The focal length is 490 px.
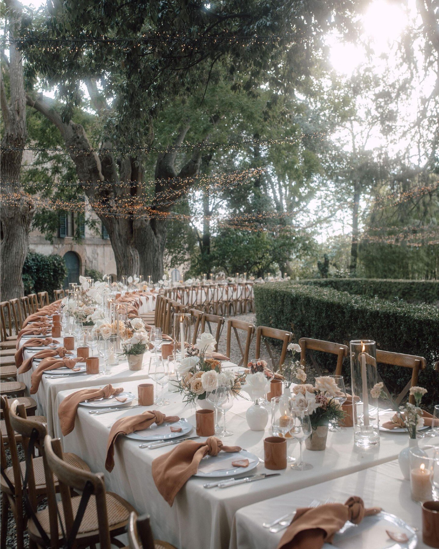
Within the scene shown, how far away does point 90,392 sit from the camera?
291cm

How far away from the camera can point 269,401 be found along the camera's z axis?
8.96 feet

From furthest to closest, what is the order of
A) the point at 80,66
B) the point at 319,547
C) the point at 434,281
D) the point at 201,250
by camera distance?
the point at 201,250
the point at 434,281
the point at 80,66
the point at 319,547

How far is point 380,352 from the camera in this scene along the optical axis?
9.87 feet

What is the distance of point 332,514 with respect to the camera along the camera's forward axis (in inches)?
56.4

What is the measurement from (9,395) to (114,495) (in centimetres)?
294

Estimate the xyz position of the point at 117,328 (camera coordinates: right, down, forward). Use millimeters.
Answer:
(-855, 455, 4117)

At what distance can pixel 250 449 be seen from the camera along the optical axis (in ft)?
6.85

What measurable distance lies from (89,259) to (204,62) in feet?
58.5

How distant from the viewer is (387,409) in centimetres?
270

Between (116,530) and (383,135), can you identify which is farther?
(383,135)

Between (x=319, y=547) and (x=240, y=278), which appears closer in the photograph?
(x=319, y=547)

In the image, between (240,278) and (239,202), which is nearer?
(240,278)

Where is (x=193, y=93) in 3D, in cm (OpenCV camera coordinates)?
(-45, -314, 855)

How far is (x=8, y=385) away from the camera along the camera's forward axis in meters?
4.62

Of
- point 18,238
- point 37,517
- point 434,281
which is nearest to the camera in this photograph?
point 37,517

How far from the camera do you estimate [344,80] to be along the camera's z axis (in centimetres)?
1714

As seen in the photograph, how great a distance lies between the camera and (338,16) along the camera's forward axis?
5.96 m

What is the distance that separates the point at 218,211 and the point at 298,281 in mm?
9951

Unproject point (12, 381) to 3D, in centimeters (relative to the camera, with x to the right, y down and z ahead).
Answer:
(-204, 105, 483)

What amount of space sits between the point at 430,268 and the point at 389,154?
7476 mm

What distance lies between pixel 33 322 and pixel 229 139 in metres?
14.2

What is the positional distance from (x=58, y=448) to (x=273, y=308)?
25.0ft
